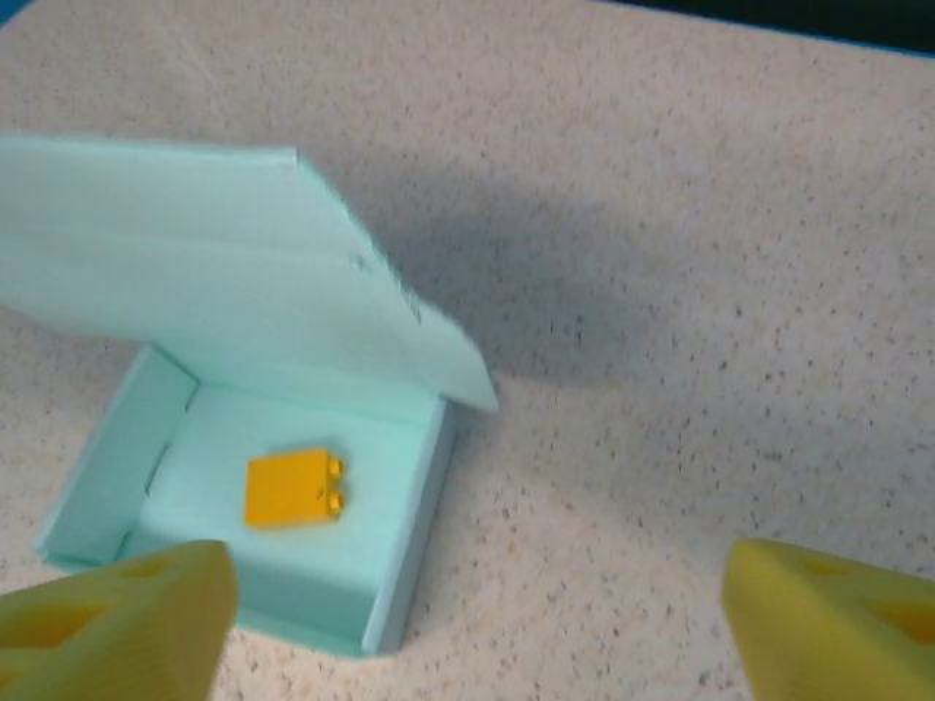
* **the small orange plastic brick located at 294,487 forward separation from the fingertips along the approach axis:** 0.136 meters.
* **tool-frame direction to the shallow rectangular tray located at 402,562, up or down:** Down.
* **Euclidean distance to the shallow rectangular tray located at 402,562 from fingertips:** 0.130 meters.
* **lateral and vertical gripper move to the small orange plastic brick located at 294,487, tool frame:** 0.081 meters left, then 0.094 meters down.
